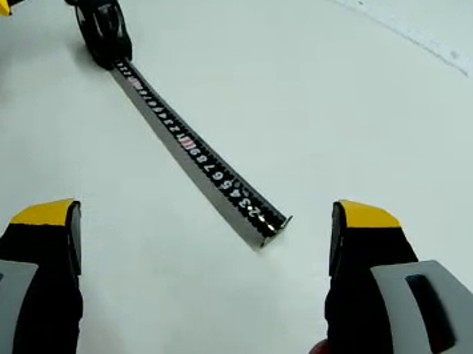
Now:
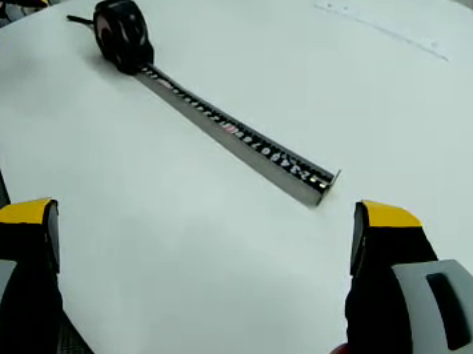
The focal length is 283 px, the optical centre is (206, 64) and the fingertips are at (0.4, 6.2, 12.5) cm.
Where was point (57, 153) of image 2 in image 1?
[24, 150]
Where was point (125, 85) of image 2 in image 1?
[100, 80]
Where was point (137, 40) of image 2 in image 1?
[113, 34]
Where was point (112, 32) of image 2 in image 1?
[87, 26]
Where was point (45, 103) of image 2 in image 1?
[27, 94]
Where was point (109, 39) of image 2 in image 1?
[86, 32]
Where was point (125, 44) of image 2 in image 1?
[100, 39]
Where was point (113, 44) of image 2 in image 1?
[90, 38]
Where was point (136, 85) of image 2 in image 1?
[110, 81]
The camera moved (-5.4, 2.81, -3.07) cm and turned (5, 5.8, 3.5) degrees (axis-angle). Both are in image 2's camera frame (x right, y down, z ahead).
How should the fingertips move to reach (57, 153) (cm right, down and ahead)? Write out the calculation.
Match in image 1: (24, 150)
Lens distortion: too large to triangulate
Estimated depth ≈ 22.9 cm
Right of the camera ≈ -13.9 cm
Down from the camera ≈ 8.4 cm
From the fingertips = (right, down, depth) - fingertips = (-13.9, 8.4, 22.9) - (0.4, 6.2, 12.5) = (-14.3, 2.2, 10.4) cm
Is that point where the fingertips would close? no
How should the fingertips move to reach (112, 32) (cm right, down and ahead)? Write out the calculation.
Match in image 1: (87, 26)
Lens distortion: small
Corrected for the turn = (87, 26) rotated by (-5, -5.8, -3.5) degrees = (51, 58)
Parallax in x = 51 - 112 = -61 px
Pixels from centre = 51 - 206 = -155 px
Depth = (focal length * move right - pixels from centre * move ahead) / parallax = (283 * (-5.4) - (-155) * (-3.07)) / (-61) = (-1528.2 - 475.85) / (-61) = -2004.05 / (-61) = 32.9 cm
Right of the camera ≈ -11.4 cm
Down from the camera ≈ -3.9 cm
From the fingertips = (right, down, depth) - fingertips = (-11.4, -3.9, 32.9) - (0.4, 6.2, 12.5) = (-11.8, -10.1, 20.4) cm
Is that point where the fingertips would close? no
